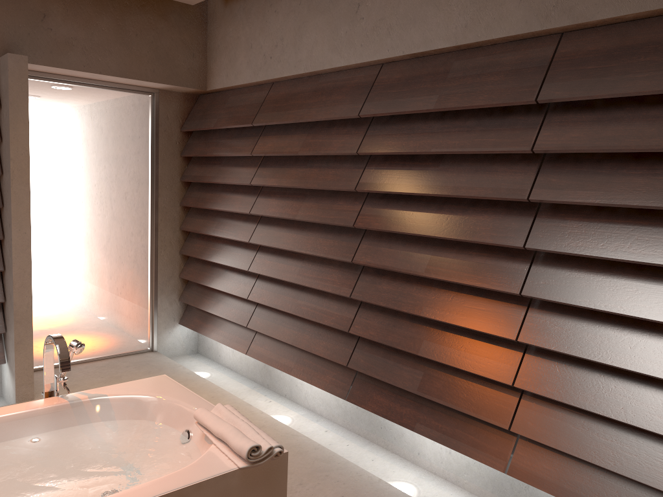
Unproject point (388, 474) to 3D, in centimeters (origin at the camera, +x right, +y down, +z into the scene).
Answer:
(28, 113, 288)

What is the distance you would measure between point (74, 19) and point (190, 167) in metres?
1.27

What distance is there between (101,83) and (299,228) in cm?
181

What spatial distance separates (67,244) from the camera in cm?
398

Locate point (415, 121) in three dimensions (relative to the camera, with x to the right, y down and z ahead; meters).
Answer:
(0.40, -0.61, 2.77)

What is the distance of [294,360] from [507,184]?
1.77 m

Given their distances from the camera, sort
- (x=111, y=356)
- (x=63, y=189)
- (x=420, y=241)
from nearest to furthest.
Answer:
1. (x=420, y=241)
2. (x=63, y=189)
3. (x=111, y=356)

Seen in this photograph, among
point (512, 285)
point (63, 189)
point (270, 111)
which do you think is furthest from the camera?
point (63, 189)

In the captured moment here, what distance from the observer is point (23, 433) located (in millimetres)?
2060

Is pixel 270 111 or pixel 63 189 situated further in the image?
pixel 63 189

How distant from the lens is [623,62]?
202 centimetres

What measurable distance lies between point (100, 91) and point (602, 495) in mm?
3799

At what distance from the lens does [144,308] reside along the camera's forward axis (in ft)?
14.5

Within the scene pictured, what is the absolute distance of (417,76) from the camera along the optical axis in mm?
2765

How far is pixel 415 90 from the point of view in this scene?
272cm

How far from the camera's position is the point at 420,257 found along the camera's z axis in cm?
273

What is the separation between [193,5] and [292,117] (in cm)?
142

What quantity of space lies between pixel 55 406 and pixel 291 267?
1628 millimetres

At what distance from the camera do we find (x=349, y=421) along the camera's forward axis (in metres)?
3.36

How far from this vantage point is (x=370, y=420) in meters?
3.23

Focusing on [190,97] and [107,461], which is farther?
[190,97]

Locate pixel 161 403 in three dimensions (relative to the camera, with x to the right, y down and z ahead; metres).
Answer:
(-0.67, 0.61, 2.25)

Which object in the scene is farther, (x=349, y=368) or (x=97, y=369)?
(x=97, y=369)
